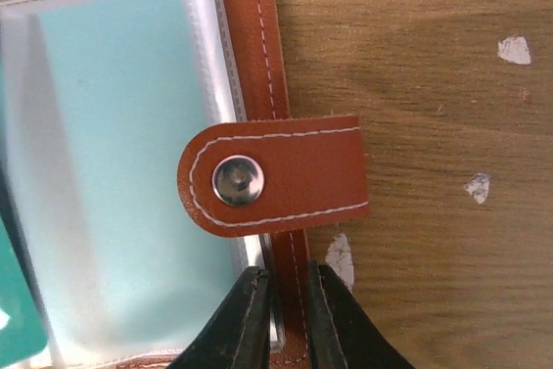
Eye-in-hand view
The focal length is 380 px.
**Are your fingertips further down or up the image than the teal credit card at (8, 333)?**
up

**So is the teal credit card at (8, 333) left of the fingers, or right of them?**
left

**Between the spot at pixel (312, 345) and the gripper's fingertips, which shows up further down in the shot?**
the spot at pixel (312, 345)

